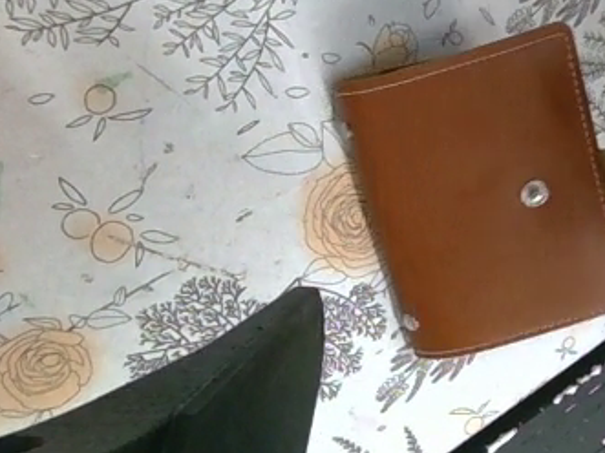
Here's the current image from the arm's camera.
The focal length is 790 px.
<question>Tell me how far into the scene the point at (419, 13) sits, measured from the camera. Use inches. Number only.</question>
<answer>10.3</answer>
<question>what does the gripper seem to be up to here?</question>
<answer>reaching for a brown wallet-like item</answer>
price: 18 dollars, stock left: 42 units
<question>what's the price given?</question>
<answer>18 dollars</answer>
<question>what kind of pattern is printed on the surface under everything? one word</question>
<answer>floral</answer>
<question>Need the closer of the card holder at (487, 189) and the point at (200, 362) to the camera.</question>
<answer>point at (200, 362)</answer>
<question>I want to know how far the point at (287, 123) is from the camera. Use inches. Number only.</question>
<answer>10.2</answer>
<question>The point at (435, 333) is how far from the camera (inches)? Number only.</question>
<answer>10.9</answer>
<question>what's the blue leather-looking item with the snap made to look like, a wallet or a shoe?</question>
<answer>it's brown, not blue, and looks like a wallet</answer>
